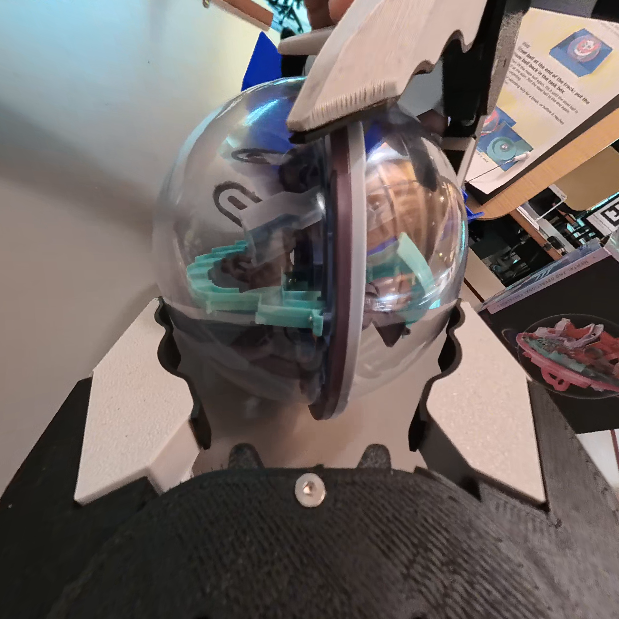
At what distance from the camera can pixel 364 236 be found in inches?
2.68

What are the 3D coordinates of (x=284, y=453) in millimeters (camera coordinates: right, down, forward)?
(-16, 92, 167)

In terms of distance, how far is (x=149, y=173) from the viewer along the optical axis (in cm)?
23.2

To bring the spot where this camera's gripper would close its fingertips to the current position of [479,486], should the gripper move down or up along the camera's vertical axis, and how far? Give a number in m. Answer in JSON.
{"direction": "down", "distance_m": 0.051}

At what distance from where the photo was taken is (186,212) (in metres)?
0.09

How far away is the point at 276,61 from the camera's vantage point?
0.28 meters

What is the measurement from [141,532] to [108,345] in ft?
0.45

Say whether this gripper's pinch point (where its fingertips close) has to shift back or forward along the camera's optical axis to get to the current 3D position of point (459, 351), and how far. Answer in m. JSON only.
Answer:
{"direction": "back", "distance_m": 0.064}

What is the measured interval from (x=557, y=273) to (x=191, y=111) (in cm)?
45.9

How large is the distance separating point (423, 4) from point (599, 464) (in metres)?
0.58

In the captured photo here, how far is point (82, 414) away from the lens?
6.7 centimetres

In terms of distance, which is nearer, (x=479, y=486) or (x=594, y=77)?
(x=479, y=486)

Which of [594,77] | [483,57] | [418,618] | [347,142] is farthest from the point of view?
[594,77]

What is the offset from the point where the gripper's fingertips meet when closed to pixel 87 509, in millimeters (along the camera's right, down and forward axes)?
(-43, 53, -103)

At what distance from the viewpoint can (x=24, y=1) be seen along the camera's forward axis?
26.5 cm

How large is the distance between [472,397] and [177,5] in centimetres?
74.8

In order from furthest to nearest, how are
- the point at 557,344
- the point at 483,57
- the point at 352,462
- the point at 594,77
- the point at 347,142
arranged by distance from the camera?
the point at 594,77, the point at 557,344, the point at 352,462, the point at 483,57, the point at 347,142

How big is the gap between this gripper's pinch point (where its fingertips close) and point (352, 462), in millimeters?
132

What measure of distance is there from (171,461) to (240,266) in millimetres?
55

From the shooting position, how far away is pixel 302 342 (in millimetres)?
85

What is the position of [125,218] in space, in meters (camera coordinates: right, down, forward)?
(-0.139, -0.069, 0.196)

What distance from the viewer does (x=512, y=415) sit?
0.223 feet

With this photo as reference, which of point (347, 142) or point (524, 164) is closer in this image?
point (347, 142)

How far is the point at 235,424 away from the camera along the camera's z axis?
161 mm

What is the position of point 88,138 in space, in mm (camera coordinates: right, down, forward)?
(-185, -144, 218)

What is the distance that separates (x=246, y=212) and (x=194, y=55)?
0.51 metres

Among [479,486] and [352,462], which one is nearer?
[479,486]
